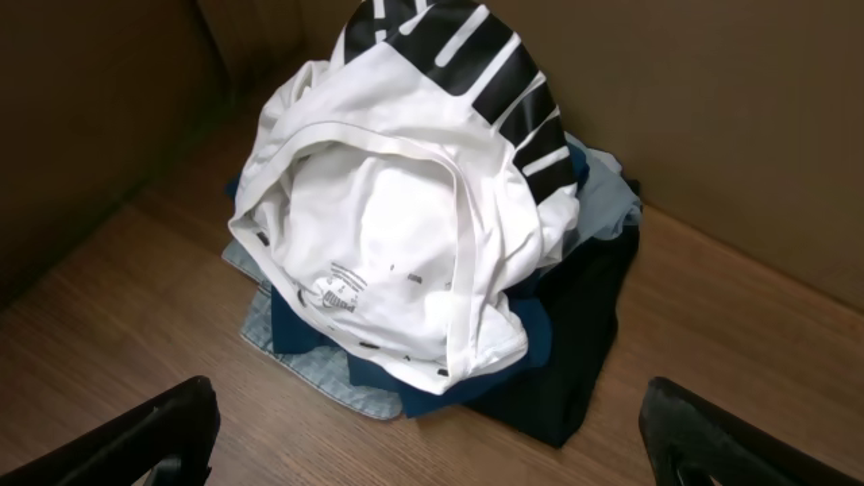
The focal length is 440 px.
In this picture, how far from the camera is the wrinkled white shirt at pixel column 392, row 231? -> 272 millimeters
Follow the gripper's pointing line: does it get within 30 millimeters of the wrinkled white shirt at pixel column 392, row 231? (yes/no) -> no
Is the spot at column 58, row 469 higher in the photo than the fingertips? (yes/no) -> no
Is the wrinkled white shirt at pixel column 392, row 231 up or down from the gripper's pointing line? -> down
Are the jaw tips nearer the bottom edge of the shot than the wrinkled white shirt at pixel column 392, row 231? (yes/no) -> yes
